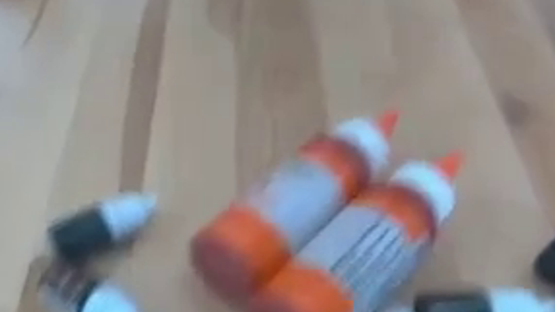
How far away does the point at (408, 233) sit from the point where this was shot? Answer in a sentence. Along the camera's viewing axis, the point at (408, 233) is 9.3 inches out.
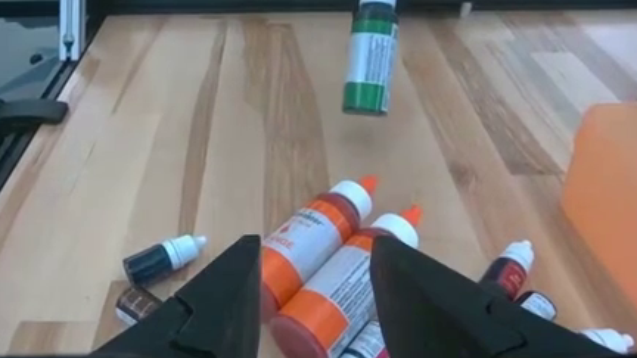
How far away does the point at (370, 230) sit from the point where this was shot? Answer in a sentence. Along the camera's viewing axis, the point at (370, 230) is 10.6 inches out.
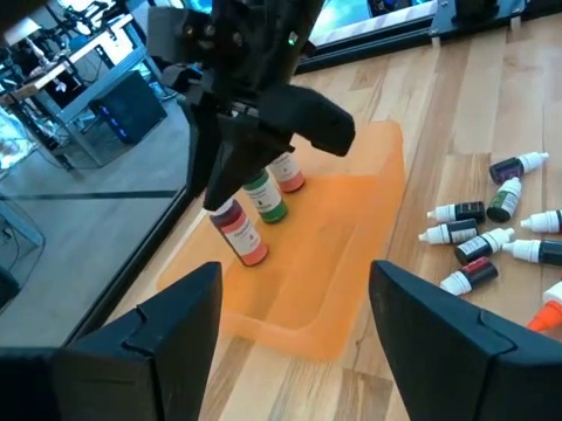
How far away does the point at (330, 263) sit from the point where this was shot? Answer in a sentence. Along the camera's viewing axis, the point at (330, 263) is 15.3 inches out.
